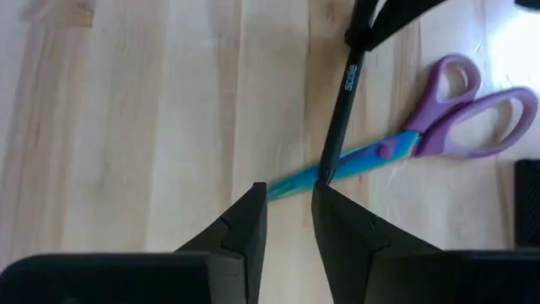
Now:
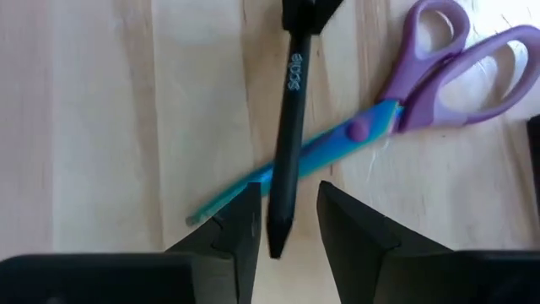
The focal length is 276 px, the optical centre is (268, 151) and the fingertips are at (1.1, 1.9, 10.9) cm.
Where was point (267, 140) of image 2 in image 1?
[315, 149]
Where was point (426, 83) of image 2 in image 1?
[441, 122]
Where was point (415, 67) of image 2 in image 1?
[434, 109]
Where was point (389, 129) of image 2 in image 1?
[408, 153]
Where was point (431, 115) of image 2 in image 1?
[442, 147]
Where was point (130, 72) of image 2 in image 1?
[218, 81]
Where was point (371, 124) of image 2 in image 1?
[396, 147]
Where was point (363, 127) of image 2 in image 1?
[389, 148]
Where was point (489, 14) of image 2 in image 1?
[498, 73]
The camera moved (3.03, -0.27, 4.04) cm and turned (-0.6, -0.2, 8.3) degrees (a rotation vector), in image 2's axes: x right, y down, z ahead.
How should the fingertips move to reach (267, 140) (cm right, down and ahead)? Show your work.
Match in image 1: (315, 149)
Lens distortion: small
Without the rotation = (315, 149) rotated by (0.6, 0.2, -8.3) degrees = (315, 139)
Parallax in x = 315 - 267 = 48 px
Pixels from centre = 315 - 268 = 47 px
Depth = (focal length * move right - pixels from centre * move ahead) / parallax = (276 * 3.03 - 47 * 4.04) / 48 = (836.28 - 189.88) / 48 = 646.4 / 48 = 13.5 cm
Right of the camera = (x - centre x) * depth / focal length = (267 - 268) * 13.5 / 276 = 0.0 cm
Down from the camera = (y - centre y) * depth / focal length = (140 - 151) * 13.5 / 276 = -0.5 cm
Offset = (right, down, depth) - fingertips = (0.0, -0.5, 13.5) - (1.1, 1.9, 10.9) = (-1.1, -2.4, 2.6) cm
Is that point where the fingertips would close? no
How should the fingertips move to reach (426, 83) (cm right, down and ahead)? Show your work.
Match in image 1: (441, 122)
Lens distortion: small
Without the rotation = (441, 122) rotated by (0.6, 0.2, -8.3) degrees = (436, 94)
Parallax in y = 94 - 83 = 11 px
Pixels from centre = 94 - 151 = -57 px
Depth = (focal length * move down - pixels from centre * move ahead) / parallax = (276 * (-0.27) - (-57) * 4.04) / 11 = (-74.52 - (-230.28)) / 11 = 155.76 / 11 = 14.2 cm
Right of the camera = (x - centre x) * depth / focal length = (426 - 268) * 14.2 / 276 = 8.1 cm
Down from the camera = (y - centre y) * depth / focal length = (83 - 151) * 14.2 / 276 = -3.5 cm
Offset = (right, down, depth) - fingertips = (8.1, -3.5, 14.2) - (1.1, 1.9, 10.9) = (7.0, -5.4, 3.3) cm
Is that point where the fingertips would close? no
